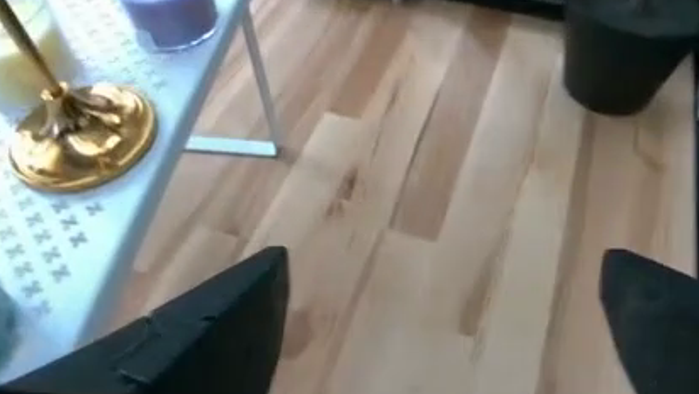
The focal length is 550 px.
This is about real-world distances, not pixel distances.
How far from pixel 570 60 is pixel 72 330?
1.407 feet

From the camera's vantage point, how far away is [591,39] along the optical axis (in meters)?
0.431

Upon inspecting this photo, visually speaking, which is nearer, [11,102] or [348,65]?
[11,102]

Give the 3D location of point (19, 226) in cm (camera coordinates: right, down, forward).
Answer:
(-14.0, 1.3, 24.5)

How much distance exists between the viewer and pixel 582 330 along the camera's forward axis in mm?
358

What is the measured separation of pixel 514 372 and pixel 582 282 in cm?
8.6

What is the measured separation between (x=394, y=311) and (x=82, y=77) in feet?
0.774

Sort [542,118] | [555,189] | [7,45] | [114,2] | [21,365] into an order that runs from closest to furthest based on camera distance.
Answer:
1. [21,365]
2. [7,45]
3. [114,2]
4. [555,189]
5. [542,118]

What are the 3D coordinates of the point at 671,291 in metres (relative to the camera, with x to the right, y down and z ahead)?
(0.049, 0.014, 0.080)

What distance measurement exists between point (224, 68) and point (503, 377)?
1.256ft

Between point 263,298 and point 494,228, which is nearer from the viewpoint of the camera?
point 263,298

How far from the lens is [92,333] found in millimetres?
220

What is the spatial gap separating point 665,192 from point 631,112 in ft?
0.292

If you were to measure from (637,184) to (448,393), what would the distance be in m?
0.234

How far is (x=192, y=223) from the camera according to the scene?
43.4 centimetres

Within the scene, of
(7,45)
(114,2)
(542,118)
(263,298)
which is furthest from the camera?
(542,118)

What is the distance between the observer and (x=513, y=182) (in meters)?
0.437

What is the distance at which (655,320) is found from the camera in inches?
3.29

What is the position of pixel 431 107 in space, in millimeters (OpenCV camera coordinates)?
(76, -81, 494)

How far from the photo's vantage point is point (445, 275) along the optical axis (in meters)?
0.390

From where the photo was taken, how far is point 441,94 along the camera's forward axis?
0.504m

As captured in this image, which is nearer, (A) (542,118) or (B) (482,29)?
(A) (542,118)

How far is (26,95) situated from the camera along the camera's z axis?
0.936 feet
